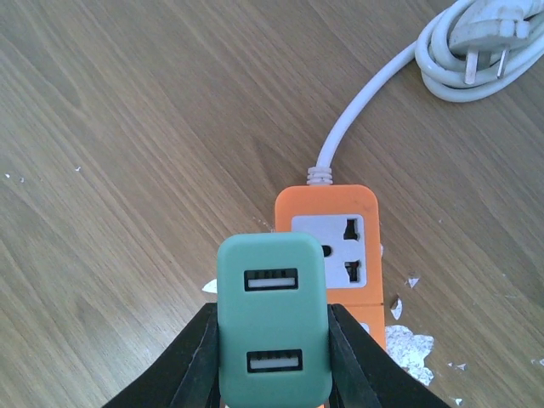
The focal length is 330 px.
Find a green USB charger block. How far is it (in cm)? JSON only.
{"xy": [274, 361], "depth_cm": 7.5}
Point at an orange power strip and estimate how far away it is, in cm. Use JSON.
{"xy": [355, 200], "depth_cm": 15.6}
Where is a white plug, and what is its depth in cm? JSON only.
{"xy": [491, 27], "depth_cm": 15.7}
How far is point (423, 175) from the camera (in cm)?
18.8
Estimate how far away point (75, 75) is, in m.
0.197
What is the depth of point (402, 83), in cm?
19.3
